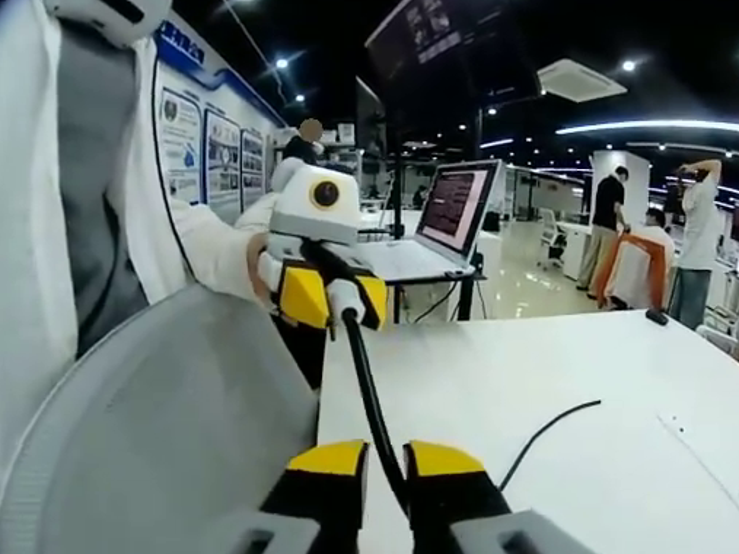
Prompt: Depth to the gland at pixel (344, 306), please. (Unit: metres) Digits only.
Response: 0.169

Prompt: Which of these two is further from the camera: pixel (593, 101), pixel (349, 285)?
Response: pixel (593, 101)

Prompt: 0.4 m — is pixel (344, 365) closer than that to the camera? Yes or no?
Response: no

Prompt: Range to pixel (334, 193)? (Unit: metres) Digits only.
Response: 0.259

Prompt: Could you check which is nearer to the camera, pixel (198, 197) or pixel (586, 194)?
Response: pixel (198, 197)

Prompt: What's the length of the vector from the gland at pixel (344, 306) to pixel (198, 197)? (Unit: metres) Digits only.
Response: 2.584

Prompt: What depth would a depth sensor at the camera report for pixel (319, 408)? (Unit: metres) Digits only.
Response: 0.435

